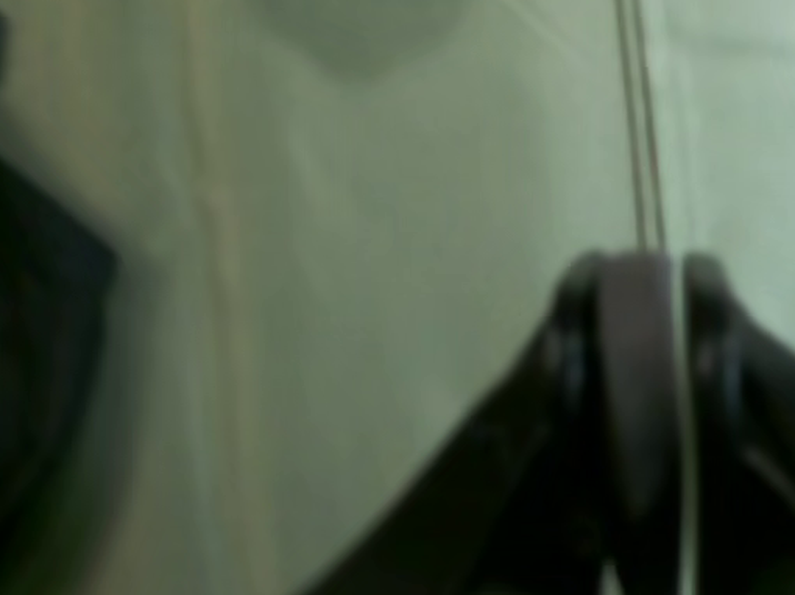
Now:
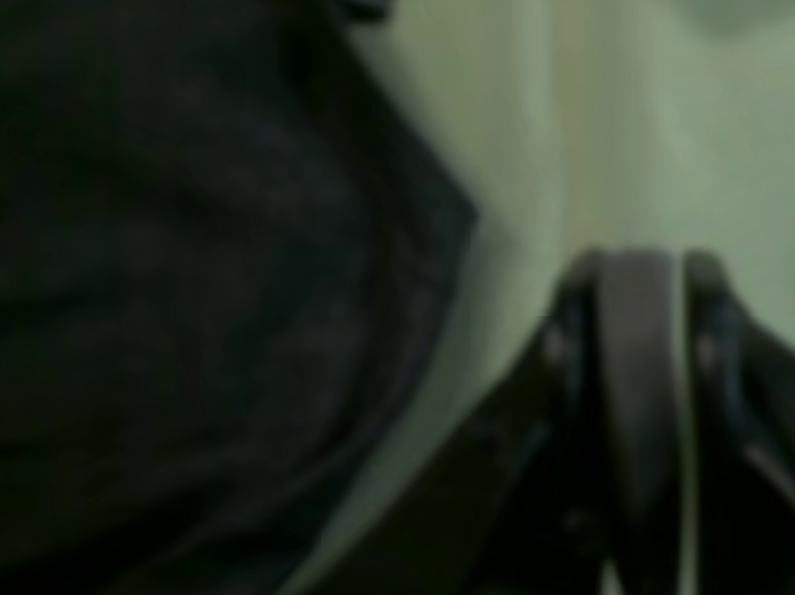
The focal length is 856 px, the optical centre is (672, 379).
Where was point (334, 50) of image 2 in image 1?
out of view
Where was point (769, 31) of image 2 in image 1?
[405, 65]
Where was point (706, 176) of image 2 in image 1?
[351, 208]
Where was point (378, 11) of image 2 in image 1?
out of view
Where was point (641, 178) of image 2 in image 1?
[284, 215]
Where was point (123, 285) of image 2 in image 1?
out of view
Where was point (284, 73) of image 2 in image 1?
out of view
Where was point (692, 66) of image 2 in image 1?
[329, 103]
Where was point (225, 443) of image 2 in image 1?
out of view
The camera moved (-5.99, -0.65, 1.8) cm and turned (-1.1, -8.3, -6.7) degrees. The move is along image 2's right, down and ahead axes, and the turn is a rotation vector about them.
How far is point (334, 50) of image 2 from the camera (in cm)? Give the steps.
In image 1: out of view, so can't triangulate
Depth ≈ 23.7 cm
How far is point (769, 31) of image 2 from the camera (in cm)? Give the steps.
In image 1: (405, 65)
Lens distortion: small
Corrected for the turn = (405, 65) rotated by (1.1, 8.3, 6.7) degrees = (572, 35)
Shift in x = 572 - 769 = -197 px
Pixels from centre = 572 - 672 = -100 px
Depth = (focal length · move right - pixels from centre · move ahead) / shift = (856 · (-5.99) - (-100) · 1.8) / (-197) = (-5127.44 - (-180)) / (-197) = -4947.44 / (-197) = 25.1 cm
